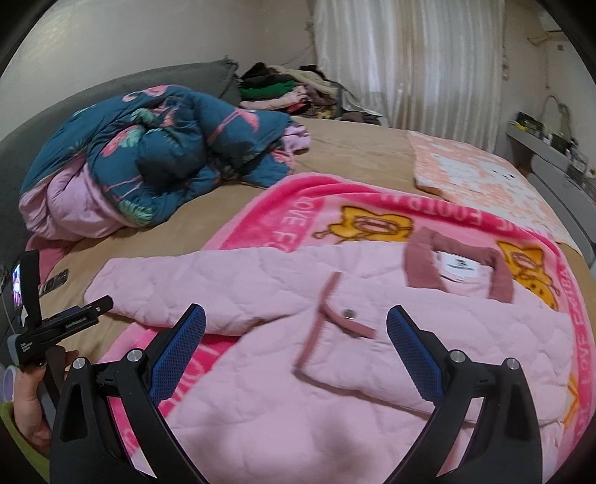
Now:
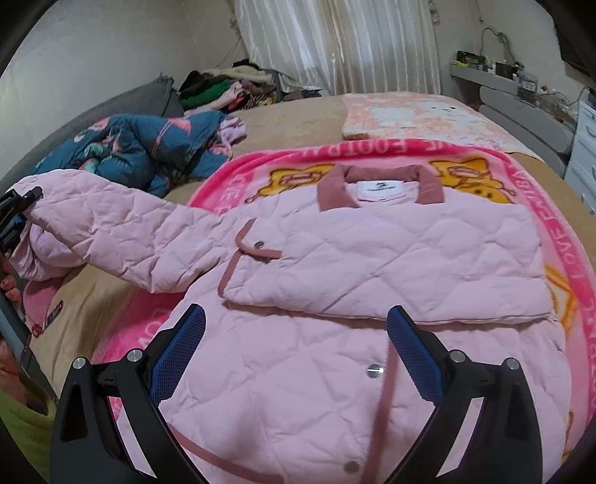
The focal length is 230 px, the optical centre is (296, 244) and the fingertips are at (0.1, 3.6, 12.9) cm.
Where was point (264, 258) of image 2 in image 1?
[351, 332]
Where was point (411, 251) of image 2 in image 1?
[489, 354]
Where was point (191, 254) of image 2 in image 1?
[251, 293]
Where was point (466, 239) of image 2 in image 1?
[527, 346]
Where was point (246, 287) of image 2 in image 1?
[330, 365]
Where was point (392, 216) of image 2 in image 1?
[479, 313]
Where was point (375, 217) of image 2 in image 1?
[465, 311]
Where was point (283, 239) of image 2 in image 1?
[376, 315]
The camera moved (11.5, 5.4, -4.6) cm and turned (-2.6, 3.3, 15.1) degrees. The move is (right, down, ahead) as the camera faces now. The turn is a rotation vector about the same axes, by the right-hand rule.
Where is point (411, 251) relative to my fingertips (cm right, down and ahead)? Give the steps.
In image 1: (489, 354)
Lens distortion: too large to triangulate
Estimated depth ≈ 22.9 cm
Right of the camera ≈ 12.6 cm
Down from the camera ≈ 0.7 cm
From the fingertips = (right, down, depth) − fingertips = (12.6, 0.7, 22.9) − (0.1, 3.6, 12.9) = (12.5, -2.9, 10.0) cm
Would closing now pinch that exact spot? no
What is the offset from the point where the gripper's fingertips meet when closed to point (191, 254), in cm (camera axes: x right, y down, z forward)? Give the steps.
In image 1: (251, 293)
Lens distortion: too large to triangulate
Estimated depth ≈ 33.3 cm
Right of the camera ≈ -16.5 cm
Down from the camera ≈ 1.5 cm
From the fingertips = (right, down, depth) − fingertips = (-16.5, 1.5, 33.3) − (0.1, 3.6, 12.9) = (-16.6, -2.1, 20.4) cm
Would closing now pinch that exact spot? no
